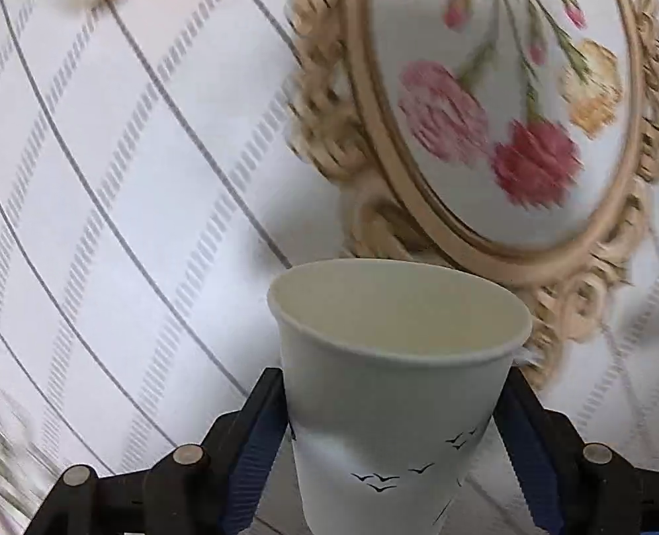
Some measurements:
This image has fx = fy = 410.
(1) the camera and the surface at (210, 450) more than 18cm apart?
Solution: no
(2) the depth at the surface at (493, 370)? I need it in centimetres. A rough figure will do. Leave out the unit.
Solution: 8
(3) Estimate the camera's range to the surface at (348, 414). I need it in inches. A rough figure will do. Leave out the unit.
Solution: 3
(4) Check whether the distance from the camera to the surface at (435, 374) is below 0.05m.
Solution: no
